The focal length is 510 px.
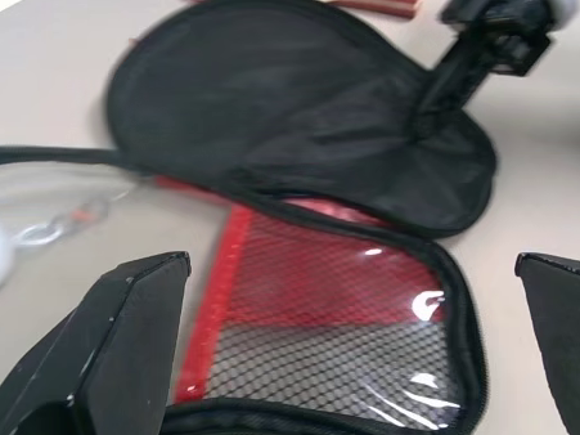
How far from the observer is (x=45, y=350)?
0.216ft

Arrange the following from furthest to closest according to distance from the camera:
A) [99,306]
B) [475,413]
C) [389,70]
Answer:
[389,70] → [475,413] → [99,306]

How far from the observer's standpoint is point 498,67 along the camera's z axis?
0.976 ft

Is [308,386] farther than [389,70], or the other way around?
[389,70]

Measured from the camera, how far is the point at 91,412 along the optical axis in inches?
2.42

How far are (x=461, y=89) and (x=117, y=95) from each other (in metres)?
0.224

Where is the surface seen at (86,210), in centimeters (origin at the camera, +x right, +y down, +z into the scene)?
(-10.9, -0.4, 27.6)

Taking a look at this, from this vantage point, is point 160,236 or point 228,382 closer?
point 228,382

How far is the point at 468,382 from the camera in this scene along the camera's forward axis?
194 mm

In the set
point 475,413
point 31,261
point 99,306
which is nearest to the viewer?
point 99,306

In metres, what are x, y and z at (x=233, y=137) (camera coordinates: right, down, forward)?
(-0.035, -0.050, 0.319)

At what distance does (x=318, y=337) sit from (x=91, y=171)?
17.4 centimetres

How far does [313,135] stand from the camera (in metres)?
0.318

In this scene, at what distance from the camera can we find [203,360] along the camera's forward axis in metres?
0.204

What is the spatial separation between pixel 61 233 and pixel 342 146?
0.166 metres

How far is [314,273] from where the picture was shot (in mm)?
241

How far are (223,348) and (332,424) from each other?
5.6 centimetres

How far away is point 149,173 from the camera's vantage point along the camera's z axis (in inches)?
11.79

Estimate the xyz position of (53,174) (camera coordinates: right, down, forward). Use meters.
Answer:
(-0.138, -0.025, 0.301)

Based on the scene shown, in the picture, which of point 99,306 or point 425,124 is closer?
point 99,306

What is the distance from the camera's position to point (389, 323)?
21.9cm

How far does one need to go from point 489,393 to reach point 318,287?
8.5 centimetres
